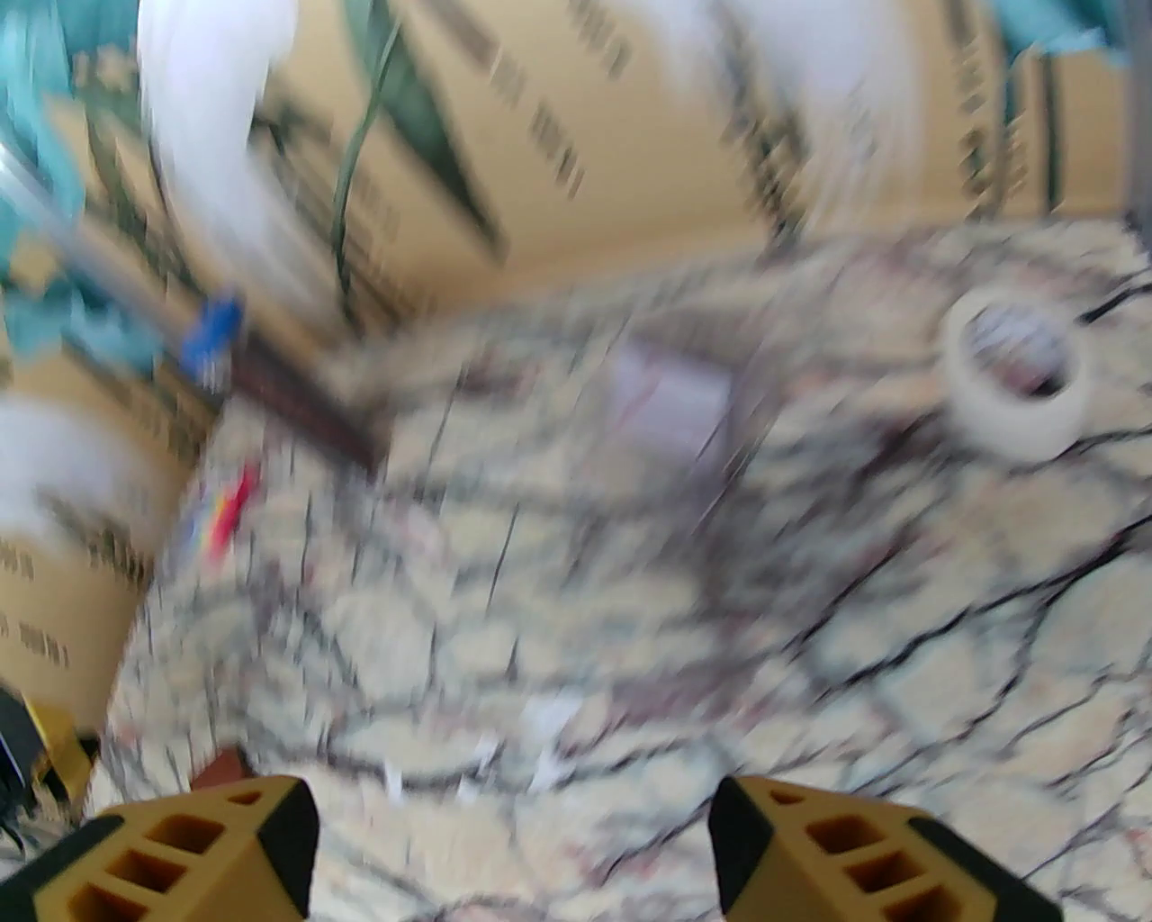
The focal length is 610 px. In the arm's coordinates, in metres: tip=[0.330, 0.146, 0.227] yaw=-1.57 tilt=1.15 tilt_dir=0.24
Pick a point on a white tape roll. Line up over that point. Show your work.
White tape roll: pixel (1018, 373)
Spot straight below the gripper: (734, 795)
Gap right in the image ≈ 0.245 m
Gap up in the image ≈ 0.201 m
Image right, in the arm's axes = (cos(yaw), sin(yaw)) = (cos(-1.57), sin(-1.57)) = (0.001, -1.000)
Image up, in the arm's axes = (-sin(yaw), cos(yaw)) = (1.000, 0.001)
Move = gap right × image right + gap up × image up = 0.245 × (0.001, -1.000) + 0.201 × (1.000, 0.001) = (0.201, -0.245) m
Target = tip + move = (0.330, 0.146) + (0.201, -0.245) = (0.531, -0.099) m
Length of the move = √(0.201² + (-0.245)²) = 0.317 m
Lined up before moving (within 0.02 m)? 0.317 ≥ 0.02, so no
